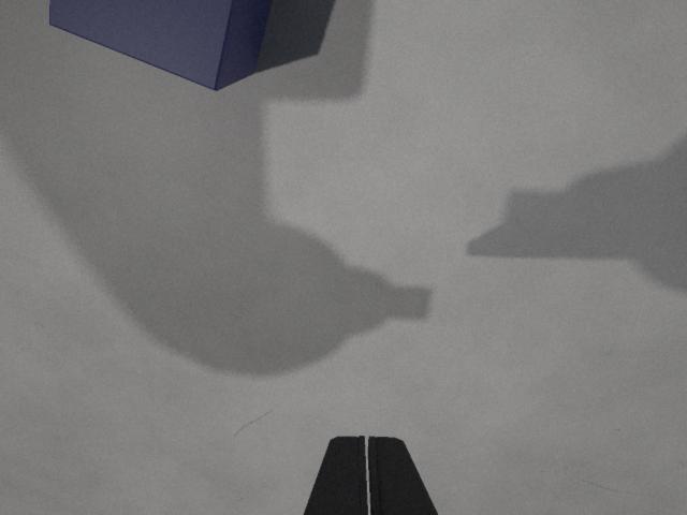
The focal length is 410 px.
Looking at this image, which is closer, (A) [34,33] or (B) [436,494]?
(A) [34,33]

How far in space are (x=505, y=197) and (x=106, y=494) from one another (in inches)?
12.22

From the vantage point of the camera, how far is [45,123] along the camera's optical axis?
15.3 cm

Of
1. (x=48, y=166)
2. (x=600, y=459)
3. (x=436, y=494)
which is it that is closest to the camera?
(x=48, y=166)

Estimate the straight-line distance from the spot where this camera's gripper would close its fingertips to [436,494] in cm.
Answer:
19.1

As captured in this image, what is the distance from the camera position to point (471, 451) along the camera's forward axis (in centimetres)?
23.4

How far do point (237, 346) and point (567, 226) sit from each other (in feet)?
0.515

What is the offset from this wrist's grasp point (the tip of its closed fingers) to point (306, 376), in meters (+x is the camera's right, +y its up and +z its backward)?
(-0.025, -0.015, -0.108)

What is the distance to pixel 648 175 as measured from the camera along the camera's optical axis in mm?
150

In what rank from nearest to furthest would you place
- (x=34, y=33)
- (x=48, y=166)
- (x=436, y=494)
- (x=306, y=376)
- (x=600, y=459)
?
1. (x=34, y=33)
2. (x=48, y=166)
3. (x=306, y=376)
4. (x=600, y=459)
5. (x=436, y=494)

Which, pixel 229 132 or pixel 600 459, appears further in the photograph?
pixel 600 459

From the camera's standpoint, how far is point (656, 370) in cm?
19.7

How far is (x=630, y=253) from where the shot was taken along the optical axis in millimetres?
167

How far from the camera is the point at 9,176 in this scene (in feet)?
0.539

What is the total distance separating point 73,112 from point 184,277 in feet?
0.249

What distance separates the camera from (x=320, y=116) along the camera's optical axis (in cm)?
14.6

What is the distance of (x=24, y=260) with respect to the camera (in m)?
0.184

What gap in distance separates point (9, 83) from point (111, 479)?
241 millimetres

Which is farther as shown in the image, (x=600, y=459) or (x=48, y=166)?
(x=600, y=459)

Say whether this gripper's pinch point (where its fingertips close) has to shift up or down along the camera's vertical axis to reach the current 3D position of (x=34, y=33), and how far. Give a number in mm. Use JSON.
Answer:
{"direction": "up", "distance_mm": 122}

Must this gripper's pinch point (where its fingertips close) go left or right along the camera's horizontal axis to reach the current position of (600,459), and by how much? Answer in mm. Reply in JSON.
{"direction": "right", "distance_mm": 139}

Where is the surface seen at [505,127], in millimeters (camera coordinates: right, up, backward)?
(57, 46, -145)

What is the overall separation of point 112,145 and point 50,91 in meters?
0.025

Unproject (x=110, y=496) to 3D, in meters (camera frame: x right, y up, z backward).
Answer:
(-0.158, -0.162, -0.278)

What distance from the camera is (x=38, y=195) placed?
168 millimetres

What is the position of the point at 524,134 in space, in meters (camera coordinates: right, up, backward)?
(0.064, 0.044, -0.146)

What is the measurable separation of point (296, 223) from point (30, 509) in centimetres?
30.6
